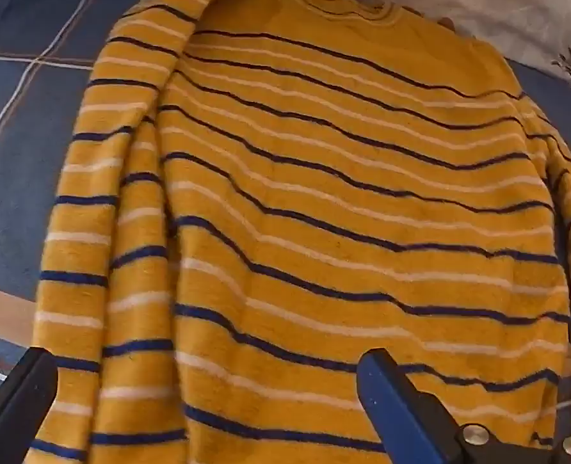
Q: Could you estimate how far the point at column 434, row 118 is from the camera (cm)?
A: Maybe 29.3 centimetres.
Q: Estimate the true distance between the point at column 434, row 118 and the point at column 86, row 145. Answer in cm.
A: It's about 25.4 centimetres.
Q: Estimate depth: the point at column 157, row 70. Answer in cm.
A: About 22.1 centimetres from the camera.
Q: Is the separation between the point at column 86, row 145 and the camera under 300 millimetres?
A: Yes
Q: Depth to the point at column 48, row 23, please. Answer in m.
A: Estimated at 0.274 metres.
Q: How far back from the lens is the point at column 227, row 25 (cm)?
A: Depth: 29.3 centimetres.
